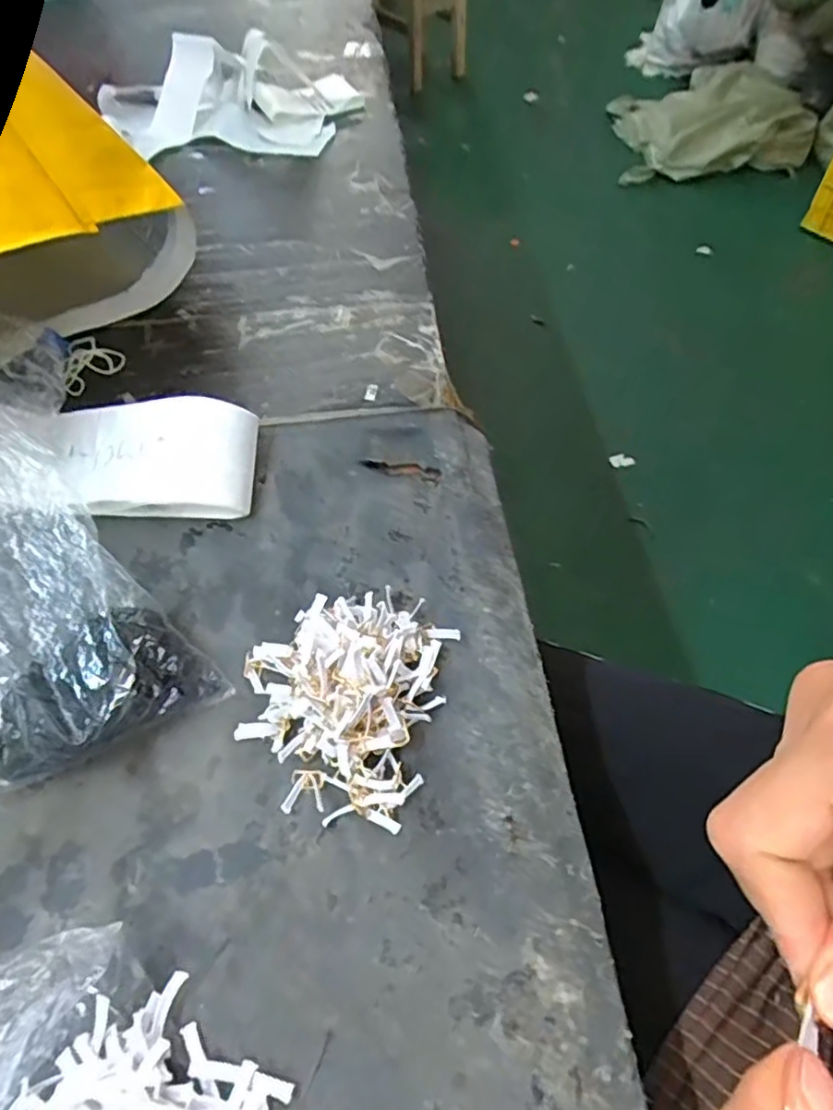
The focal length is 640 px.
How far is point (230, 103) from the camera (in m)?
0.727
